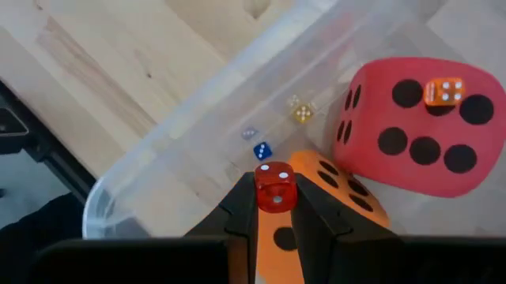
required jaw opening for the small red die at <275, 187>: 1.4 cm
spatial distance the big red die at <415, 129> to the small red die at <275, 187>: 10.6 cm
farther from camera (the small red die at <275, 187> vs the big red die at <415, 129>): the big red die
